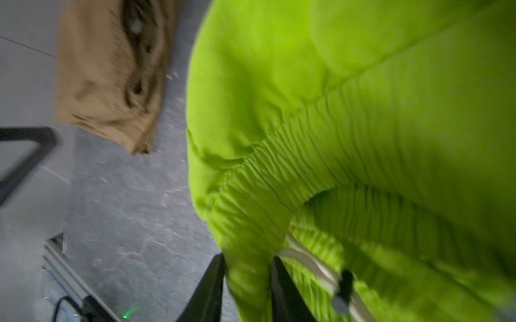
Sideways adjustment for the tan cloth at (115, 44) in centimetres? left 19.7 cm
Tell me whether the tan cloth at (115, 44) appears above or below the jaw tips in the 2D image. above
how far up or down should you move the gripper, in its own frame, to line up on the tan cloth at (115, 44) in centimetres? up 11.3 cm
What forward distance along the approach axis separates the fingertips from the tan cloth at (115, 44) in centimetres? 26.2 cm
